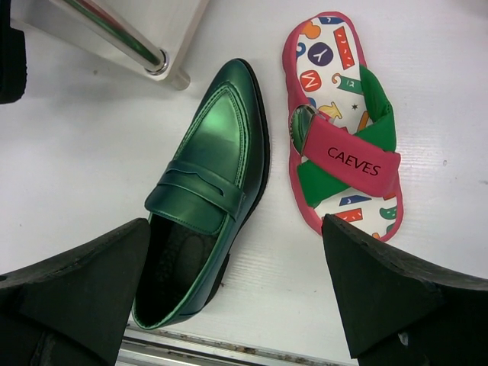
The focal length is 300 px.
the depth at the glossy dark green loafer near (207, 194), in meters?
0.299 m

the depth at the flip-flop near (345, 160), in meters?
0.264 m

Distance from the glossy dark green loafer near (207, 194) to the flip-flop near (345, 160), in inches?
5.2 in

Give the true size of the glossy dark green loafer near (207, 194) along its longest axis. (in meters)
0.273 m

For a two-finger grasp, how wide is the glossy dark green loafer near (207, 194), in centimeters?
10.2 cm

